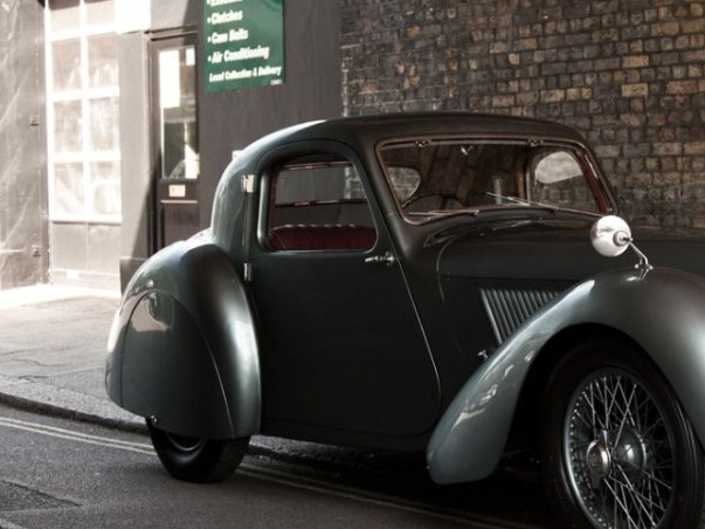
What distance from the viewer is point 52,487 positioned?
23.8 feet

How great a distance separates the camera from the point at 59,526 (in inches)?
250

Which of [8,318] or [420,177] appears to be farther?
[8,318]

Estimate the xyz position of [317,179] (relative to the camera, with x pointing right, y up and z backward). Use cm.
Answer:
(-15, 37, -698)

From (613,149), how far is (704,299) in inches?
216

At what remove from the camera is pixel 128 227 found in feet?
54.3

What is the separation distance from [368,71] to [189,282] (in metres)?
5.67

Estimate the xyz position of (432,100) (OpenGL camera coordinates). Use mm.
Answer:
(585, 1208, -11795)

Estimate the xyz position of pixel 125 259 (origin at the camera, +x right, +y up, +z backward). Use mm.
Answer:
(-2283, 52, -16401)

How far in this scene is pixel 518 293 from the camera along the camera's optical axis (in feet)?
19.3

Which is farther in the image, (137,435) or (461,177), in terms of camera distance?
(137,435)

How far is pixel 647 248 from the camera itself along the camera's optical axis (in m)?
5.65

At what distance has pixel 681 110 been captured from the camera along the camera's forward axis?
981cm

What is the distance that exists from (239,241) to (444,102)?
4806mm

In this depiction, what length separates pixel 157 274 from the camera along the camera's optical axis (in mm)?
7259

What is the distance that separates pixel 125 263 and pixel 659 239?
439 inches

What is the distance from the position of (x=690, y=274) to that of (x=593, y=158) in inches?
79.2

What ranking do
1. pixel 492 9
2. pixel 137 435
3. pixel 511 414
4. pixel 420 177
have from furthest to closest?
pixel 492 9
pixel 137 435
pixel 420 177
pixel 511 414

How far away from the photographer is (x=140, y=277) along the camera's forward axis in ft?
24.3

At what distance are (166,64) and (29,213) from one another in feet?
11.4

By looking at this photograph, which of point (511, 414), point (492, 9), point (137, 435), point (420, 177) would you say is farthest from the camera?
point (492, 9)

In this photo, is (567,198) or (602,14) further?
(602,14)

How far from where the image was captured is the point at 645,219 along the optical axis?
1008 centimetres
